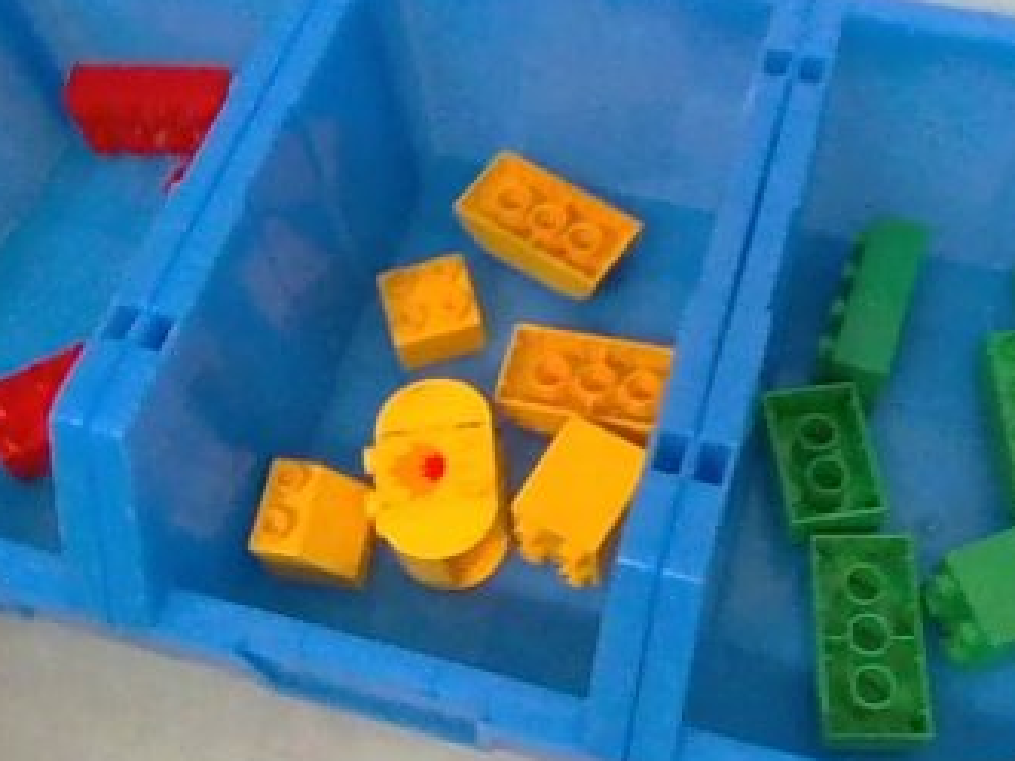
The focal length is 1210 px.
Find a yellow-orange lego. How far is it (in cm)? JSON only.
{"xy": [570, 508], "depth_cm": 37.6}
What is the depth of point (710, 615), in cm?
36.5
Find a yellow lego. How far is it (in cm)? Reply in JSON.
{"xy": [521, 212], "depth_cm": 44.3}
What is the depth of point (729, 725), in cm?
37.5
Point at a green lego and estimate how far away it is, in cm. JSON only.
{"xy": [875, 692], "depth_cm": 36.6}
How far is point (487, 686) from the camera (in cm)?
32.8
